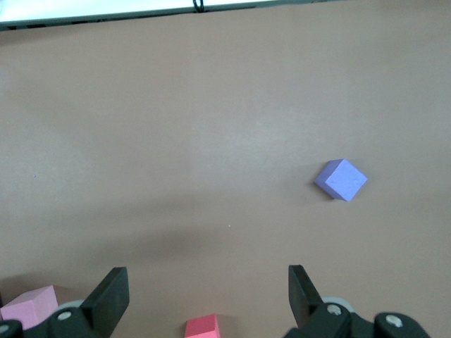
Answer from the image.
- What translation of the gripper, in its own frame, lands the fingertips on the pink block at <204, 327> in centimetres?
- 3.0cm left / 28.9cm down / 33.6cm forward.
